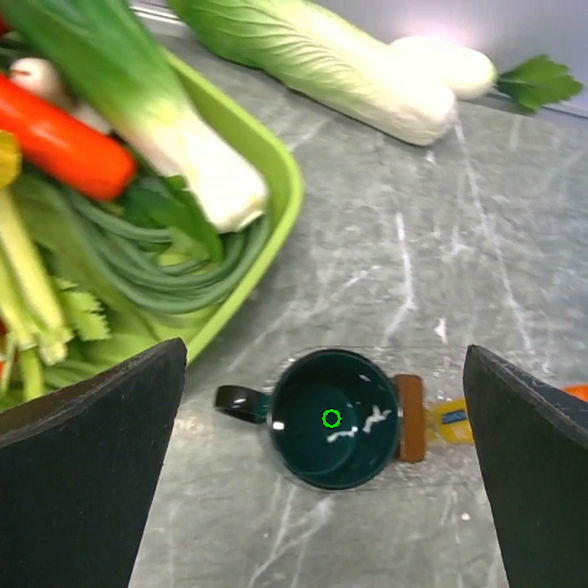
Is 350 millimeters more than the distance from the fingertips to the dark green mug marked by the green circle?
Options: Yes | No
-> Yes
